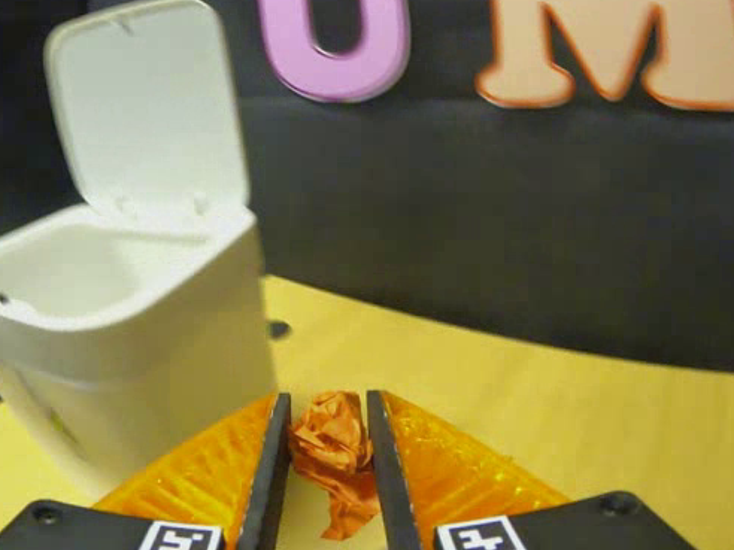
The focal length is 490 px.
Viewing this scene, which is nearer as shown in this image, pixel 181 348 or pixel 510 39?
pixel 181 348

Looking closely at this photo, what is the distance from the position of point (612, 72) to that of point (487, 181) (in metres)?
0.218

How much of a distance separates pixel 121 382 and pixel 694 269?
0.576 metres

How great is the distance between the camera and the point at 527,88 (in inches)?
19.94

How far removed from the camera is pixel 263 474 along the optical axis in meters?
0.105

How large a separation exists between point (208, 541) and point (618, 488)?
0.413 metres

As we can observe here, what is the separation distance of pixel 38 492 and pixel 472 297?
591 mm

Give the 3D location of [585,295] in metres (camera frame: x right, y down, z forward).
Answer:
(0.276, 0.034, 0.578)

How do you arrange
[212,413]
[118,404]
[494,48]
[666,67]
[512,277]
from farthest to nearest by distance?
[512,277]
[494,48]
[666,67]
[212,413]
[118,404]

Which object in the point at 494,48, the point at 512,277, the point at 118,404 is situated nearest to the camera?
the point at 118,404

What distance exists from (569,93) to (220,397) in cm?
48.9

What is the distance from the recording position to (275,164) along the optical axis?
0.770 m

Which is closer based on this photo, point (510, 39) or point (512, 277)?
point (510, 39)

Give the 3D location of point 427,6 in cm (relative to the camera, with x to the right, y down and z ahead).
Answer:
(8.4, -36.9, 51.7)

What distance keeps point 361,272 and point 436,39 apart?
0.401 meters

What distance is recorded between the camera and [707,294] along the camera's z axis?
0.486 metres

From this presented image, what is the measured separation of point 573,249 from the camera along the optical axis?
56.2 cm

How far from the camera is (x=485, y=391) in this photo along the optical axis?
0.508 meters

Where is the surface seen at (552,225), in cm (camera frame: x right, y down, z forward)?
(22.7, -6.4, 56.5)

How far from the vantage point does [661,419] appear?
0.419 meters

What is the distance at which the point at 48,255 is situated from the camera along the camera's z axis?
14.41 inches

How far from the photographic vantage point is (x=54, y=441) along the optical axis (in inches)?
11.41
